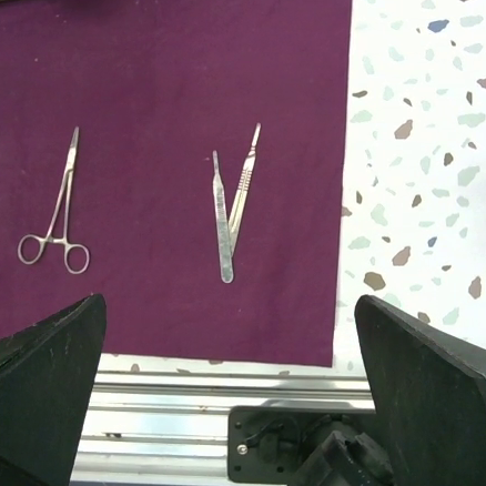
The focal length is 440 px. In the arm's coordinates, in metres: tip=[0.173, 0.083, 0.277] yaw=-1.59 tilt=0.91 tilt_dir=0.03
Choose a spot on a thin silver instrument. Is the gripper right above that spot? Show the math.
Thin silver instrument: at (66, 185)
Going straight down, the gripper lands at: (249, 282)
Gap right in the image ~ -0.178 m
Gap up in the image ~ 0.093 m
Image right, in the arm's axes = (cos(yaw), sin(yaw)) = (cos(-1.59), sin(-1.59)) = (-0.019, -1.000)
Image up, in the arm's axes = (-sin(yaw), cos(yaw)) = (1.000, -0.019)
Move = gap right * image right + gap up * image up = -0.178 * (-0.019, -1.000) + 0.093 * (1.000, -0.019) = (0.096, 0.176) m
New position = tip + move = (0.173, 0.083) + (0.096, 0.176) = (0.269, 0.259) m
Distance to move = sqrt(0.096**2 + 0.176**2) = 0.200 m
Lined up (within 0.02 m)? 0.200 >= 0.02, so no
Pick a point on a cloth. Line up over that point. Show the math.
Cloth: at (166, 72)
Going straight down, the gripper lands at: (249, 282)
Gap right in the image ~ -0.079 m
Gap up in the image ~ 0.201 m
Image right, in the arm's axes = (cos(yaw), sin(yaw)) = (cos(-1.59), sin(-1.59)) = (-0.019, -1.000)
Image up, in the arm's axes = (-sin(yaw), cos(yaw)) = (1.000, -0.019)
Move = gap right * image right + gap up * image up = -0.079 * (-0.019, -1.000) + 0.201 * (1.000, -0.019) = (0.203, 0.075) m
New position = tip + move = (0.173, 0.083) + (0.203, 0.075) = (0.376, 0.158) m
Distance to move = sqrt(0.203**2 + 0.075**2) = 0.216 m
Already lined up (within 0.02 m)? 0.216 >= 0.02, so no
